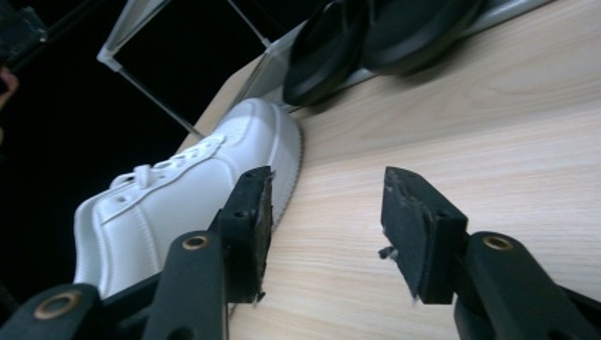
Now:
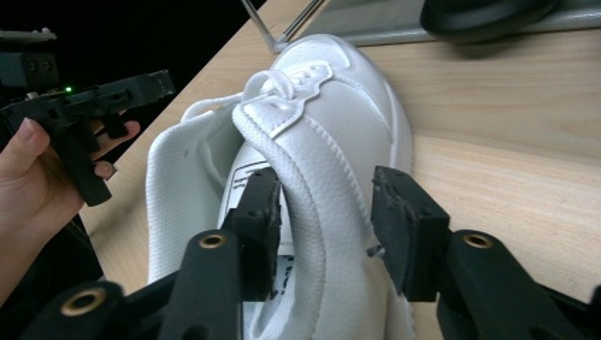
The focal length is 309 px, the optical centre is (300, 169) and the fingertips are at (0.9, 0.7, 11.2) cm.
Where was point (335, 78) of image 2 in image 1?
[214, 156]
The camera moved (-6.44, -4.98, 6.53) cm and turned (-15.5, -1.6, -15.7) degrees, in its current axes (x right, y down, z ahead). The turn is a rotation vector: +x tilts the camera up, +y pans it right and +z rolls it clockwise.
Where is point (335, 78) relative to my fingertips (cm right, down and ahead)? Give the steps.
Same point in image 1: (214, 156)
Lens distortion: small
Without the rotation = (214, 156) rotated by (15.5, 1.6, 15.7) degrees = (237, 47)
Parallax in x = 237 − 335 = -98 px
Pixels from centre = 237 − 300 = -63 px
Depth = (focal length × move right − pixels from centre × move ahead) ÷ parallax = (309 × (-6.44) − (-63) × 6.53) ÷ (-98) = (-1989.96 − (-411.39)) ÷ (-98) = -1578.57 ÷ (-98) = 16.1 cm
Right of the camera = (x − centre x) × depth ÷ focal length = (335 − 300) × 16.1 ÷ 309 = 1.8 cm
Down from the camera = (y − centre y) × depth ÷ focal length = (78 − 169) × 16.1 ÷ 309 = -4.7 cm
Offset = (right, down, depth) − fingertips = (1.8, -4.7, 16.1) − (0.9, 0.7, 11.2) = (0.9, -5.4, 4.9) cm
Between the fingers? no
